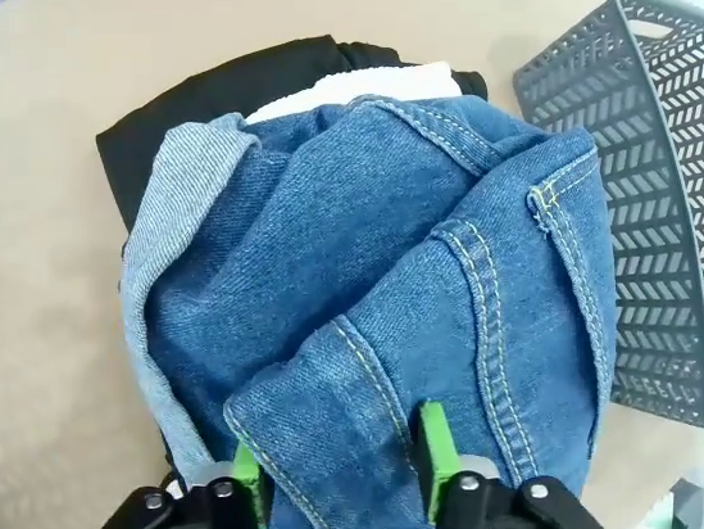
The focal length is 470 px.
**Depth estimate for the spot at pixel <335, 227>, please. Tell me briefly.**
129 mm from the camera.

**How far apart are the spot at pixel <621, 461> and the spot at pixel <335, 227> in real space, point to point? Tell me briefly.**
Approximately 390 mm.

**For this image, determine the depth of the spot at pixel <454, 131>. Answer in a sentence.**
The depth is 142 mm.

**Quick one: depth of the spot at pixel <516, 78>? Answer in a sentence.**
The spot at pixel <516, 78> sits about 330 mm away.

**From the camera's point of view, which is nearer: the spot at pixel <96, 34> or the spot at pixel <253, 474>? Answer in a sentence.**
Pretty sure it's the spot at pixel <253, 474>.

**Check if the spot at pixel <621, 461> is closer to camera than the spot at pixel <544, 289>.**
no

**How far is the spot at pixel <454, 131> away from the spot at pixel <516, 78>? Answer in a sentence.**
I'd say 234 mm.

